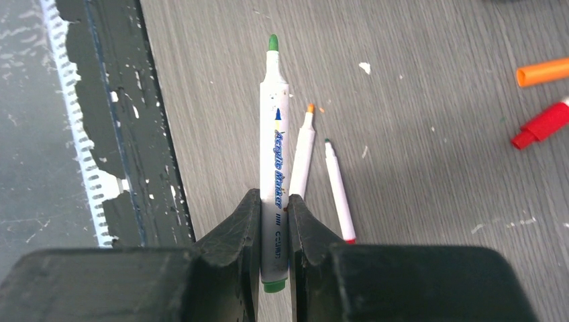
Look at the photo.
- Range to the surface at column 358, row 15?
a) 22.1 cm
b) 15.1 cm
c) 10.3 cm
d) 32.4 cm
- a) 22.1 cm
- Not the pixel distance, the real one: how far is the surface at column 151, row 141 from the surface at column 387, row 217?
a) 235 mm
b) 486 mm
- a) 235 mm
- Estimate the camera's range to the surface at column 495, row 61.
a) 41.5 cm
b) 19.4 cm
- b) 19.4 cm
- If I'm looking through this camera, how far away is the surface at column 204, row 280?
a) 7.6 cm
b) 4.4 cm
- b) 4.4 cm
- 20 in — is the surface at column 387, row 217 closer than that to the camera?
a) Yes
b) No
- a) Yes
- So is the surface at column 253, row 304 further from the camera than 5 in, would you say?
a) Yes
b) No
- b) No
